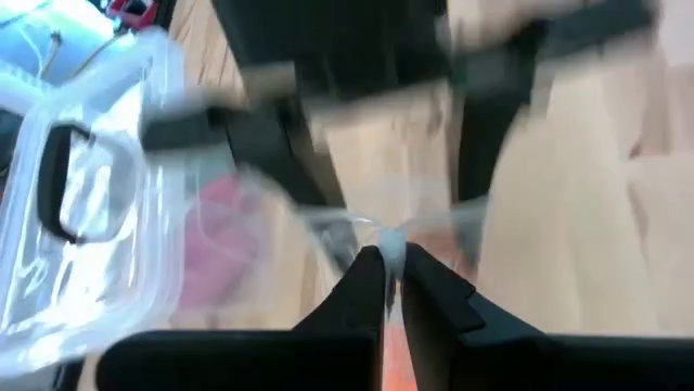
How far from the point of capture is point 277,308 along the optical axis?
14.04 inches

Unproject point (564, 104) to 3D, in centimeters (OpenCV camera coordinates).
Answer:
(19.4, -8.5, 31.5)

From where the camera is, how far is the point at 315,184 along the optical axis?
14.6cm

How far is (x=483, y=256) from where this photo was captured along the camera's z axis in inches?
11.82

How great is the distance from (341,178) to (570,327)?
0.242 metres

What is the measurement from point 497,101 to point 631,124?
23.6cm

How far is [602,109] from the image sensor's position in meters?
0.301

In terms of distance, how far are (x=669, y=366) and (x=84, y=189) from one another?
34.9cm

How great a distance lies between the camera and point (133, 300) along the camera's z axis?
8.73 inches

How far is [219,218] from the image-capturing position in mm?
335

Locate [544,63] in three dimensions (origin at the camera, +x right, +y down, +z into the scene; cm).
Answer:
(6.8, -4.7, 12.1)

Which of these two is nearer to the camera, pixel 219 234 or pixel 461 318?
pixel 461 318

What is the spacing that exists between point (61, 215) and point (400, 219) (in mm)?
279

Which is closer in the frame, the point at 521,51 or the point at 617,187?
the point at 521,51

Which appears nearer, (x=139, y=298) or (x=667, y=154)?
(x=139, y=298)

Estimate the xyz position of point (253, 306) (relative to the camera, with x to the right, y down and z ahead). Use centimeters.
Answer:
(-10.2, 11.3, 36.7)

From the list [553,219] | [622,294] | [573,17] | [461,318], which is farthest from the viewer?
[553,219]

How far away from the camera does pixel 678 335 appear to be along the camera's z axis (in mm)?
239

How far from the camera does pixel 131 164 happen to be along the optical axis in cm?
29.5

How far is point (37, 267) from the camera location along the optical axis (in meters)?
0.267

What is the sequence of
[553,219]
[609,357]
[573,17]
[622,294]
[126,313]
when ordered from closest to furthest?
[609,357], [573,17], [126,313], [622,294], [553,219]

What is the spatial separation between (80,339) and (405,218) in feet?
0.867

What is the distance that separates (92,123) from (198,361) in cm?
36.5
